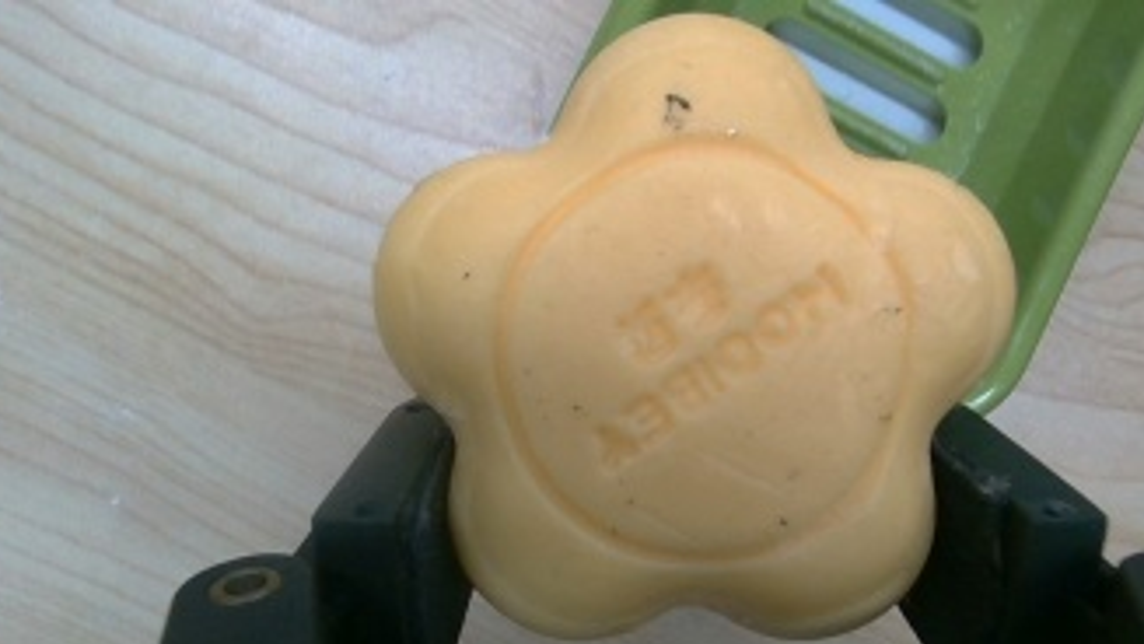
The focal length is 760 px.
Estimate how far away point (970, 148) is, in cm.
16.3
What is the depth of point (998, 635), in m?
0.074
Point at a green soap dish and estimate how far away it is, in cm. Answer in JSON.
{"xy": [995, 92], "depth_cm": 16.3}
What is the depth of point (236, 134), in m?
0.156
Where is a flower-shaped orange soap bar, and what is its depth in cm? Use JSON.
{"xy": [697, 299], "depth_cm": 6.8}
